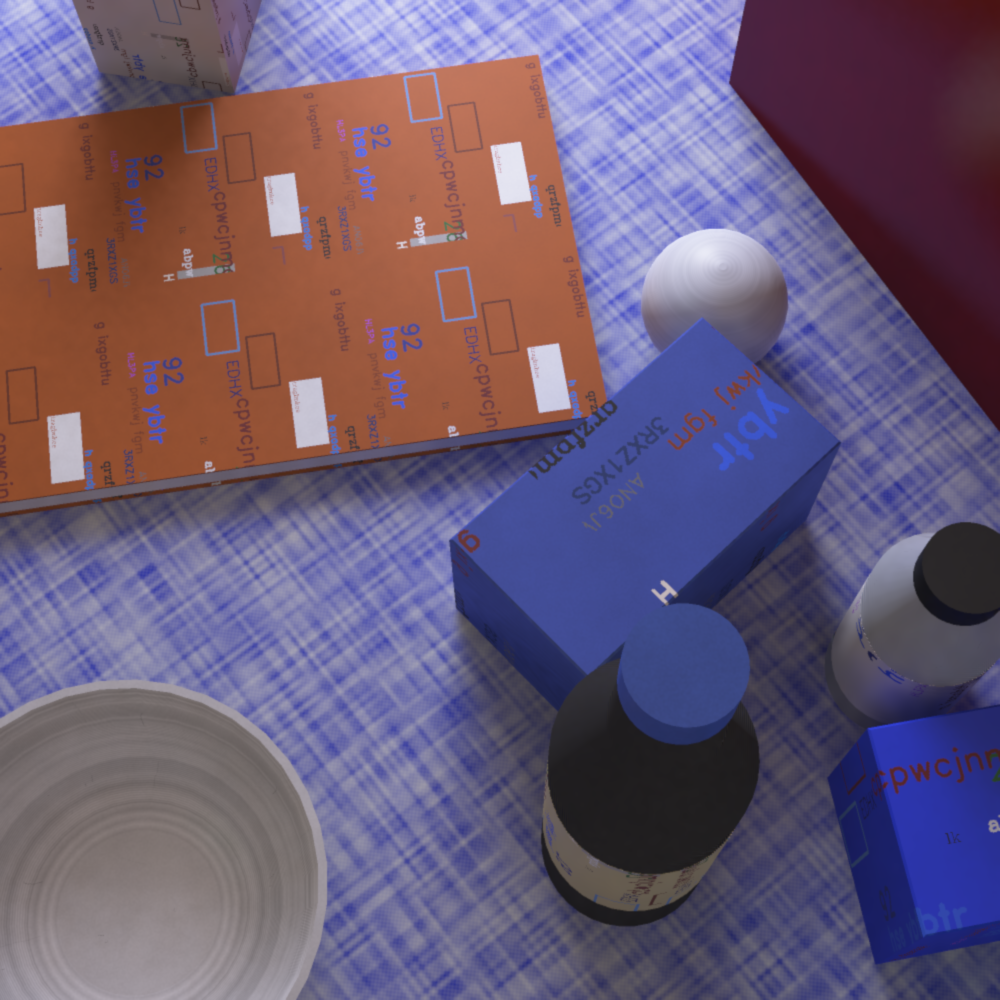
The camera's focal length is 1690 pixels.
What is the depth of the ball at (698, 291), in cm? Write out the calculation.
True size ≈ 5.5 cm
Endpoints: (644, 285), (787, 301)
Size in the image = √((787 − 644)² + (301 − 285)²) = 144 px
Depth = focal length × true size ÷ size in the image = 1690 × 5.5 ÷ 144 = 64.5 cm
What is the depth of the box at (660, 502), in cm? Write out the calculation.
True size ≈ 14.0 cm
Endpoints: (496, 648), (785, 393)
Size in the image = √((785 − 496)² + (648 − 393)²) = 385 px
Depth = focal length × true size ÷ size in the image = 1690 × 14.0 ÷ 385 = 61.5 cm
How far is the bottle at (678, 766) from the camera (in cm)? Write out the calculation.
True size ≈ 5.9 cm
Endpoints: (548, 755), (758, 774)
Size in the image = √((758 − 548)² + (774 − 755)²) = 211 px
Depth = focal length × true size ÷ size in the image = 1690 × 5.9 ÷ 211 = 47.3 cm
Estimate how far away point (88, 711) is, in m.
0.588
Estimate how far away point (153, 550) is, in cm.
65.2
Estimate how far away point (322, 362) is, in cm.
66.5
